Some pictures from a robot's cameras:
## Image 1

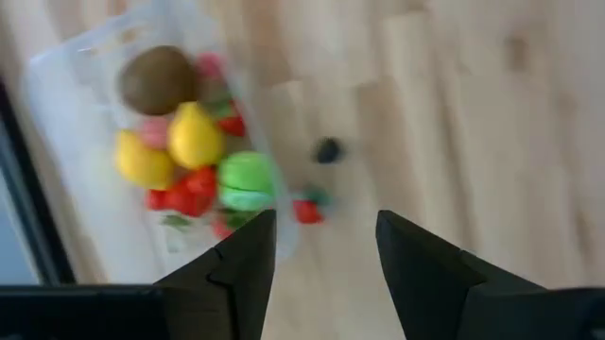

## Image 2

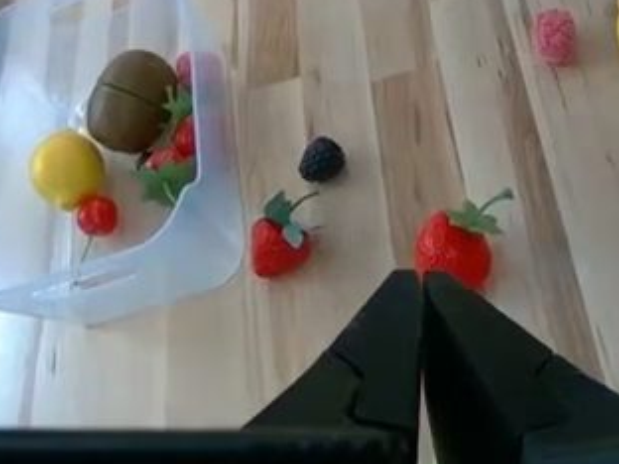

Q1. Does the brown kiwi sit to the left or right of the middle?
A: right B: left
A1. B: left

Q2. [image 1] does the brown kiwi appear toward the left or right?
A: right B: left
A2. B: left

